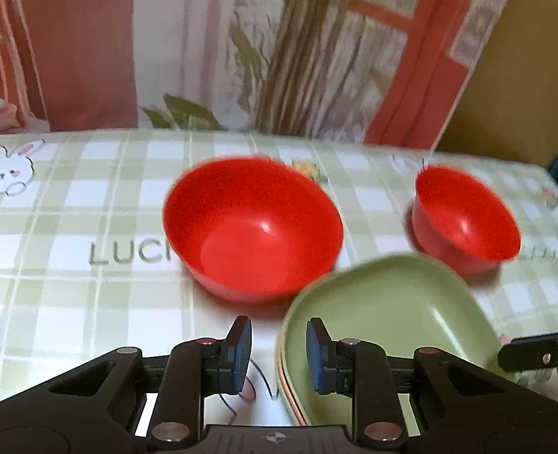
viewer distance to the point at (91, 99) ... 34 cm
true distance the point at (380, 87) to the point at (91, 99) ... 33 cm
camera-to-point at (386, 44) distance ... 34 cm
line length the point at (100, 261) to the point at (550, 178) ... 68 cm
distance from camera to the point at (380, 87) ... 39 cm
